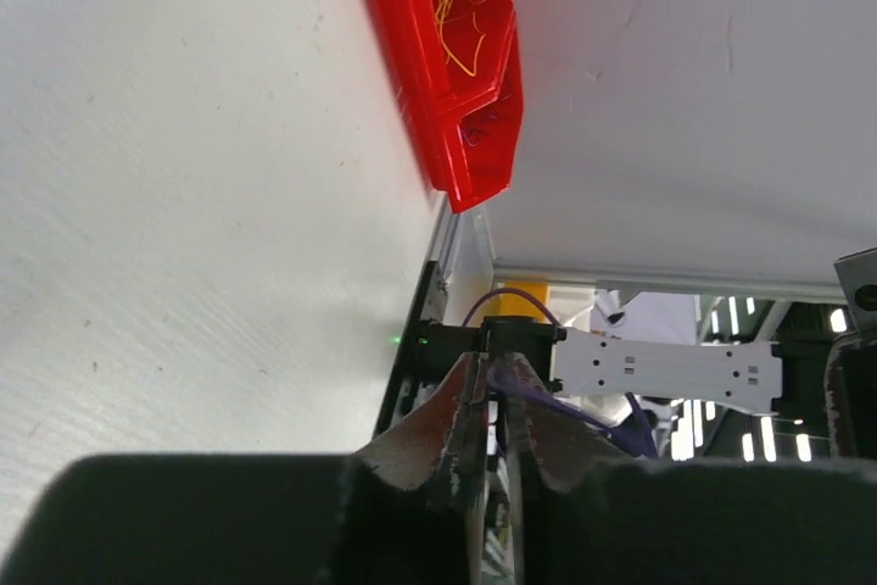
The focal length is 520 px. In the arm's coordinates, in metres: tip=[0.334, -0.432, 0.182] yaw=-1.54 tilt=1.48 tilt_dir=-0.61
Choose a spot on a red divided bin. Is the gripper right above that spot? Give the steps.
Red divided bin: pixel (461, 106)
Going straight down, the gripper lands at: (48, 346)
Offset right in the image ≈ 0.306 m
Offset up in the image ≈ 0.202 m
Image right, in the arm's axes = (cos(yaw), sin(yaw)) = (cos(-1.54), sin(-1.54)) = (0.031, -1.000)
Image up, in the arm's axes = (-sin(yaw), cos(yaw)) = (1.000, 0.031)
Move = offset right × image right + offset up × image up = 0.306 × (0.031, -1.000) + 0.202 × (1.000, 0.031) = (0.211, -0.300) m
Goal = tip + move = (0.334, -0.432) + (0.211, -0.300) = (0.545, -0.732) m
Distance to move = √(0.211² + (-0.300)²) = 0.367 m
Lined up (within 0.02 m)? 0.367 ≥ 0.02, so no
